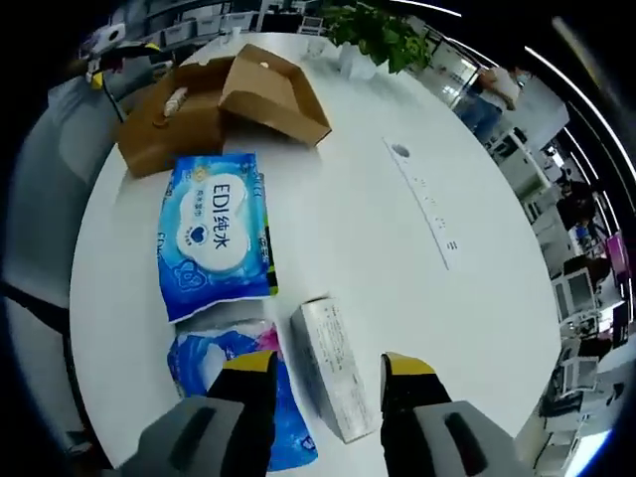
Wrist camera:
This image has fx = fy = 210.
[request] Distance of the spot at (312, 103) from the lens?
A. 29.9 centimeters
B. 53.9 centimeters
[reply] A
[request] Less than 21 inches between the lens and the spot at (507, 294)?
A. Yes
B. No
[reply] A
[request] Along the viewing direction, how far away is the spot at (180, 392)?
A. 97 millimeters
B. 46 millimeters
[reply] A
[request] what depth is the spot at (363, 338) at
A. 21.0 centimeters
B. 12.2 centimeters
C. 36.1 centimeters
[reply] A
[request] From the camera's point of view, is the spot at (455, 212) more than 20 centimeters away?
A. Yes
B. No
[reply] A
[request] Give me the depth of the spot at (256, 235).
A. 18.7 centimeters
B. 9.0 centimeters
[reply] A
